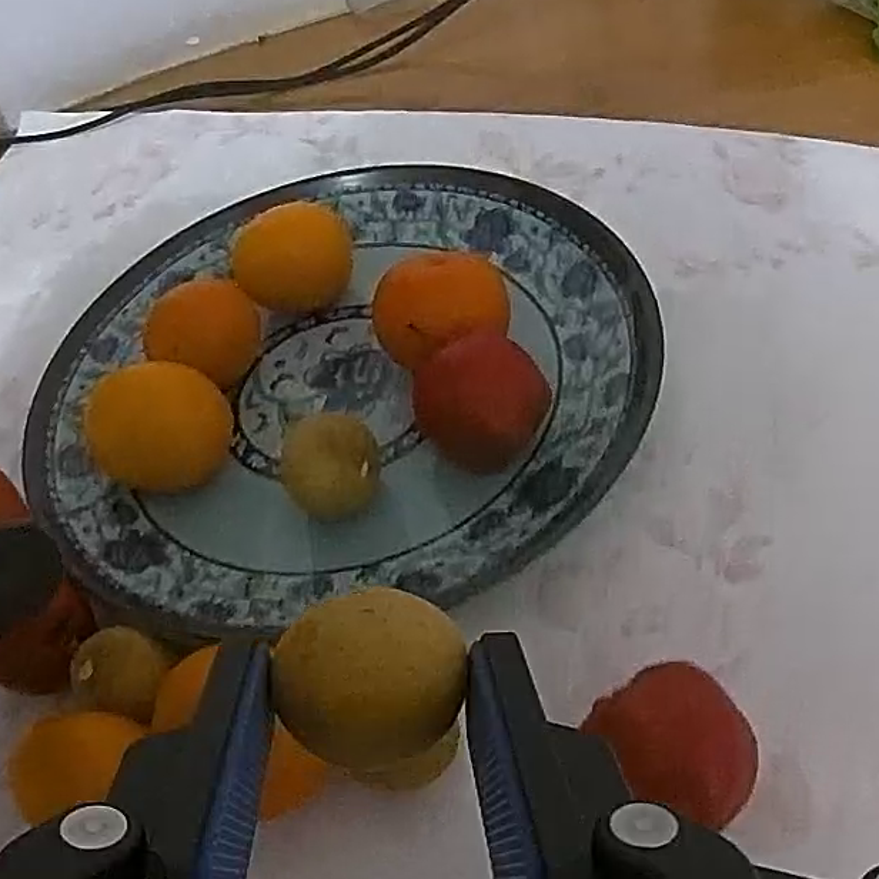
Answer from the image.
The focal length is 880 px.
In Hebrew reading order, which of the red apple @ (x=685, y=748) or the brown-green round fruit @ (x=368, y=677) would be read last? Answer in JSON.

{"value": "the brown-green round fruit"}

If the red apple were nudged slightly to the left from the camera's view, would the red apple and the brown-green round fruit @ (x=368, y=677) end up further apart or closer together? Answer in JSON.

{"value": "closer together"}

